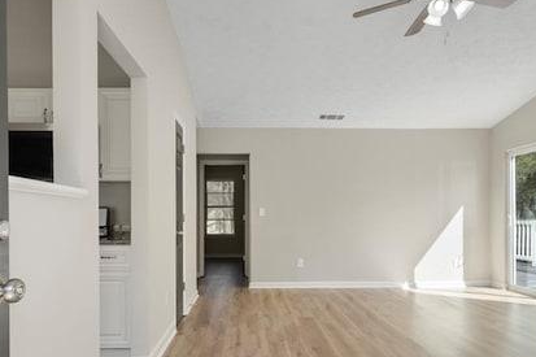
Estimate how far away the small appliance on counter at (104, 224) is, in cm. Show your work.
Opposite edges: (104, 206), (104, 239)
True span: about 28.2 cm
Span in the image = 239 - 206 = 33 px
Focal length: about 400 px
Distance = focal length * true span / span in the image = 400 * 28.2 / 33 = 341.8 cm
